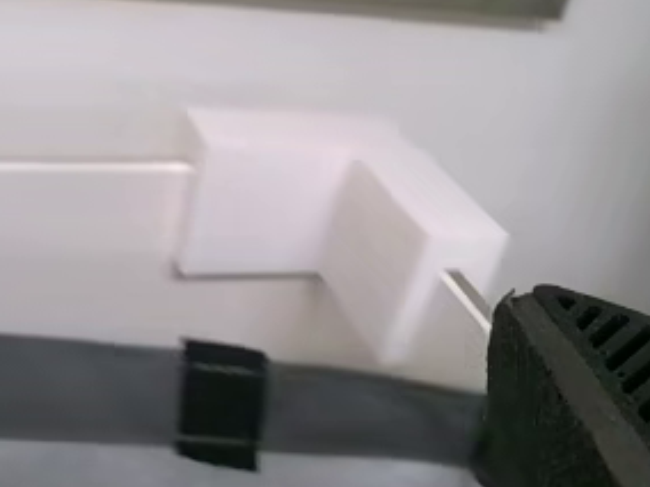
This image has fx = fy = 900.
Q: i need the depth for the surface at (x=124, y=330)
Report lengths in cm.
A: 39.0 cm
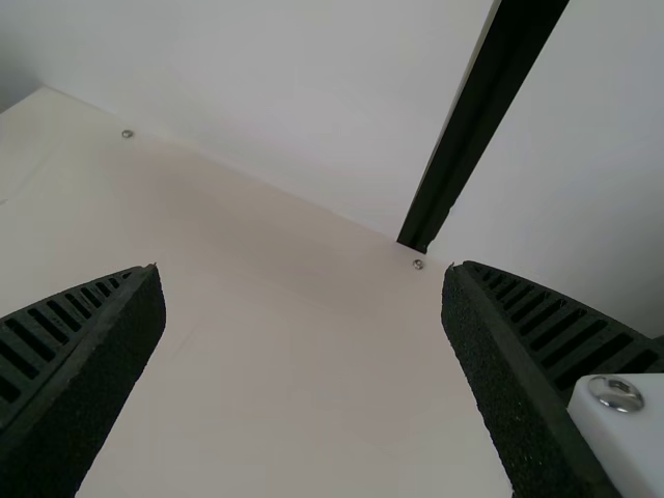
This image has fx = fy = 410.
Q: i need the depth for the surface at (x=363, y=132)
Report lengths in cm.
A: 41.4 cm
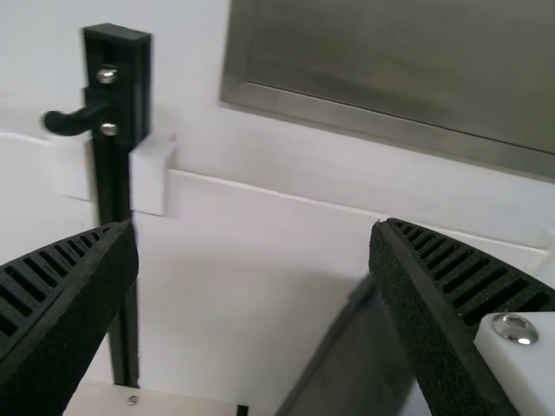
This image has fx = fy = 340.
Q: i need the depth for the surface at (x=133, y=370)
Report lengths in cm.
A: 50.2 cm
